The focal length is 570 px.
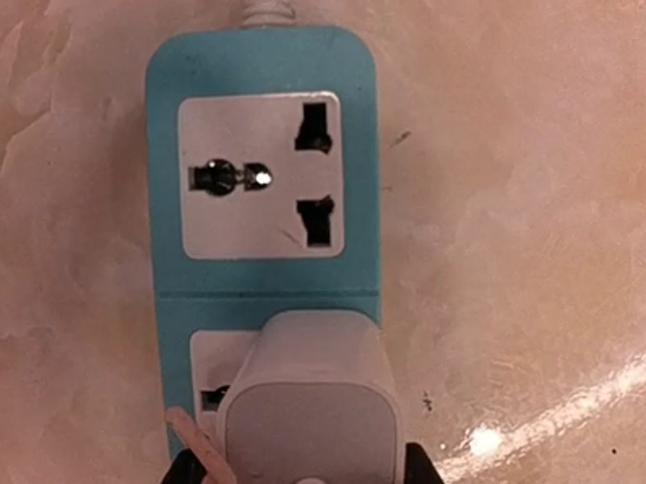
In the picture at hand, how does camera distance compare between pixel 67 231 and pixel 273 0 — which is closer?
pixel 273 0

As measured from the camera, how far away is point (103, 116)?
145 mm

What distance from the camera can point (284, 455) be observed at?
3.12 inches

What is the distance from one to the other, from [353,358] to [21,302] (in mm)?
113

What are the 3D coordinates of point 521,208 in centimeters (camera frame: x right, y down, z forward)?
(5.3, -0.8, 14.7)

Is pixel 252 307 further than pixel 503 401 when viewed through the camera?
No

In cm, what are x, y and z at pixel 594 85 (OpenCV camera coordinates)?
(7.5, -4.1, 14.2)

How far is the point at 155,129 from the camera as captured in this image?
0.373 ft

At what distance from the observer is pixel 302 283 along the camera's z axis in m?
0.118

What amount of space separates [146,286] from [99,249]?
0.055 ft

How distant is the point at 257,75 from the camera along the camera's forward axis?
0.111m

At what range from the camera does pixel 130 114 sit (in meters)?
0.145

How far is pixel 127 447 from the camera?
0.520ft

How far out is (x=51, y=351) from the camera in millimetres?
155

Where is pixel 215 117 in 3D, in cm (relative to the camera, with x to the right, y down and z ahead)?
(-2.2, -2.5, 11.3)

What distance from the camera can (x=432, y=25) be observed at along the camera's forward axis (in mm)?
140

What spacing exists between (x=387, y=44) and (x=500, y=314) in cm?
7.8

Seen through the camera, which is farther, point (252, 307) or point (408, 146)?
point (408, 146)

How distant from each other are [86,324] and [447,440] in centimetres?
10.8

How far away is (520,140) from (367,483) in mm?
100

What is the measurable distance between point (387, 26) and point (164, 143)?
0.218 ft
